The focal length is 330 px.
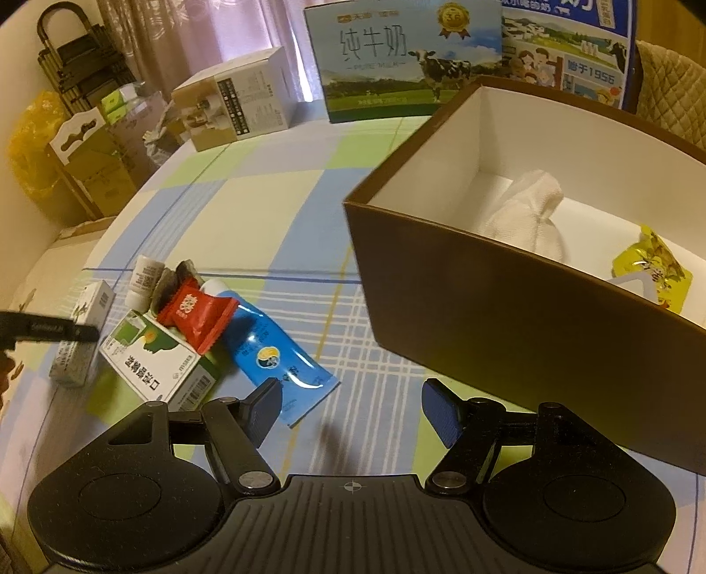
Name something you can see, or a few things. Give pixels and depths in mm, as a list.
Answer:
- brown box (507, 304): 125 mm

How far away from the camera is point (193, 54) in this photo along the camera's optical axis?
112.2 centimetres

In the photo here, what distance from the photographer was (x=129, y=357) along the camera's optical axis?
220mm

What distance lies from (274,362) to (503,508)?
0.200 m

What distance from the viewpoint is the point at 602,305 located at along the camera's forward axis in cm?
9.4

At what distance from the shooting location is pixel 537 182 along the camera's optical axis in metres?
0.203

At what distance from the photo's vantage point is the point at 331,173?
37.6 cm

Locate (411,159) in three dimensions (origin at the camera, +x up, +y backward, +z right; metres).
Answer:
(0.082, -0.170, 0.032)

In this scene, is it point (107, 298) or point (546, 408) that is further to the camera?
point (107, 298)

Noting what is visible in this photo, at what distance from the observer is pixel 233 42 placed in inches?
42.40

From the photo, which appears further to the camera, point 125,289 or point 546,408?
point 125,289

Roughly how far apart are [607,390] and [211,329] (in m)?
0.246

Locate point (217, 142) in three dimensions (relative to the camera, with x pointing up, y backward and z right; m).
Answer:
(0.287, -0.497, -0.238)

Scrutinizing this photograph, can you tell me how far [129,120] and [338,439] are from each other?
4.205 ft

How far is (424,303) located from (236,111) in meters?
0.489

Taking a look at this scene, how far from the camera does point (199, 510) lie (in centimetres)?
4.5

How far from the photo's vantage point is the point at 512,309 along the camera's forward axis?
12.5cm
